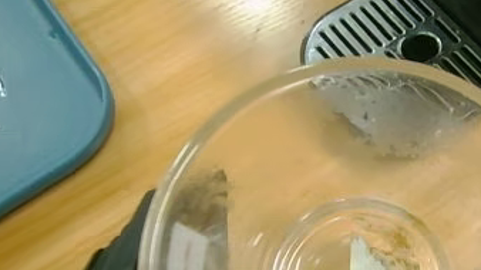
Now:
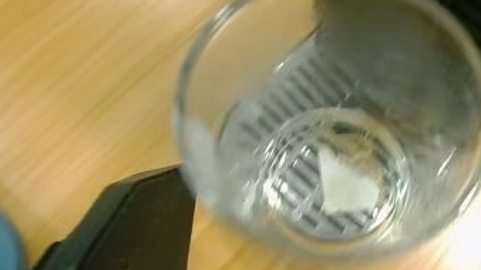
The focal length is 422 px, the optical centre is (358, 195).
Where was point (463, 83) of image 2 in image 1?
moved
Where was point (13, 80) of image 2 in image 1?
out of view
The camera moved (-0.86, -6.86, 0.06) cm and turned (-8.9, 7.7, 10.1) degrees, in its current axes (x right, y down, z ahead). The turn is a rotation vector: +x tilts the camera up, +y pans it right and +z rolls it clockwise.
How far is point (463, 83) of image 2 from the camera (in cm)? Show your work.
Same point in image 1: it moved, so can't triangulate
Depth by eye ≈ 9.8 cm
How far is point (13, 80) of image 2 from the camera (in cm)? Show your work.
Same point in image 1: out of view, so can't triangulate
Depth by eye ≈ 19.6 cm
